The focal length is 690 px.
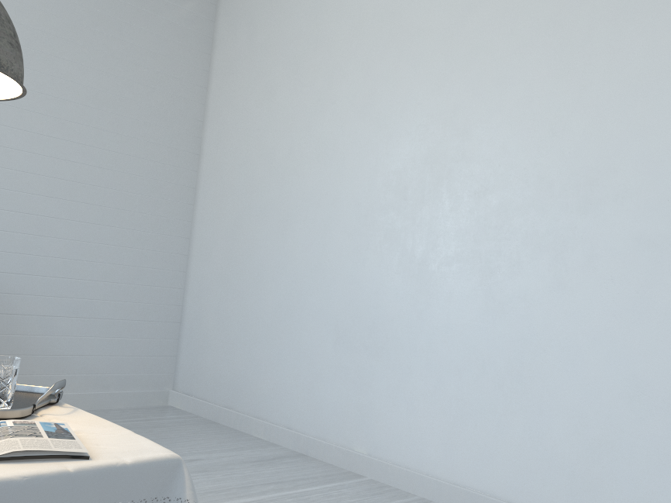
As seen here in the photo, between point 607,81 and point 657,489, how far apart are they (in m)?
2.00

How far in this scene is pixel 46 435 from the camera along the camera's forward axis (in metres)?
1.61

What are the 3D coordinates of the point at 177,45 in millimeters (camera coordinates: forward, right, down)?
(5895, -1333, -1740)

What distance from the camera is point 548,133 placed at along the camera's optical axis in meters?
3.71

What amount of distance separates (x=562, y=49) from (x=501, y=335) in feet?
5.18

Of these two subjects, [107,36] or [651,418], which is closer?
[651,418]

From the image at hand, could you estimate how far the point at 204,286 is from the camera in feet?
19.0

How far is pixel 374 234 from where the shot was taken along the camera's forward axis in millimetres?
4511

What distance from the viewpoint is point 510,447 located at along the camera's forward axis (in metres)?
3.64

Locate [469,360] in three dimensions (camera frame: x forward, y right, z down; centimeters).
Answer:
(389, 76, 62)

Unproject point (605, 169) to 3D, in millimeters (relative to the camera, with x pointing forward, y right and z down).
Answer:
(3462, 1358, -412)

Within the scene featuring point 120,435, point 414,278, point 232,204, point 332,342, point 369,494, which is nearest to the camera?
point 120,435

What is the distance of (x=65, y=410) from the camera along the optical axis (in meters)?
2.04

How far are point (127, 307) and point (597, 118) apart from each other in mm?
3877

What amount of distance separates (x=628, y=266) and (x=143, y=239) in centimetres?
386

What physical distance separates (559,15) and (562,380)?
1953 millimetres

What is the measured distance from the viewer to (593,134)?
11.6 ft

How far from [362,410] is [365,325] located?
55 centimetres

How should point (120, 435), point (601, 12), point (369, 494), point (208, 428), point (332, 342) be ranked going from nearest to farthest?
point (120, 435), point (601, 12), point (369, 494), point (332, 342), point (208, 428)

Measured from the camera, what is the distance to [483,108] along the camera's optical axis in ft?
13.2

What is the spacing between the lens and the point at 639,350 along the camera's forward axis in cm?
323

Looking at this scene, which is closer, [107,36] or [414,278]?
[414,278]
